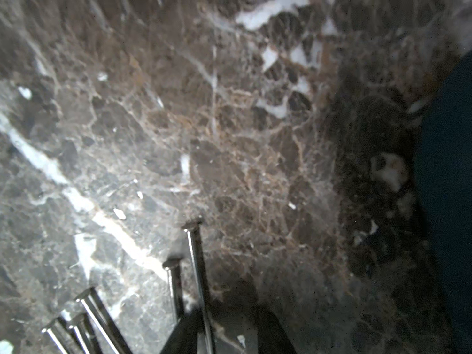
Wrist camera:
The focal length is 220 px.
what in-plane offset gets the end effector aligned with the nail at column 50, row 329 in the wrist cam view
Left: 8.1cm, down: 0.7cm
Give me the range from the camera to the nail at column 50, row 329.
9.9cm
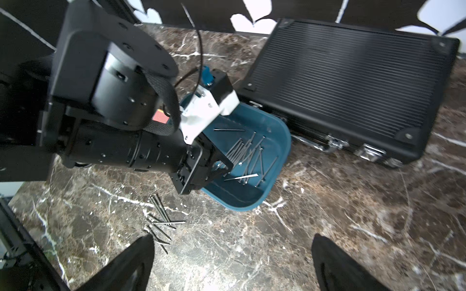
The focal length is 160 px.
what in-plane offset gets the end effector aligned with the black ribbed latched case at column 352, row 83 in the wrist cam view
Right: 19.8cm, up: 5.8cm
Give me the range from the camera to the black ribbed latched case.
27.0cm
